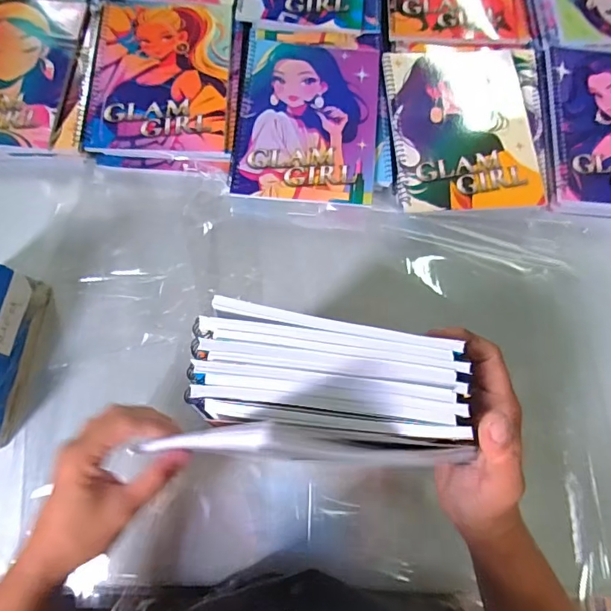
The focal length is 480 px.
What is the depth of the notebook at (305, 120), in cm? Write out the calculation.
Edge pixels: (305, 44), (305, 201)
Physical size ≈ 16.9 cm
Apparent size = 201 − 44 = 157 px
Depth = focal length × physical size ÷ apparent size = 480 × 16.9 ÷ 157 = 51.7 cm
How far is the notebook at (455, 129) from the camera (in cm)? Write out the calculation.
Edge pixels: (390, 129), (542, 129)
Physical size ≈ 16.5 cm
Apparent size = 542 − 390 = 152 px
Depth = focal length × physical size ÷ apparent size = 480 × 16.5 ÷ 152 = 52.1 cm
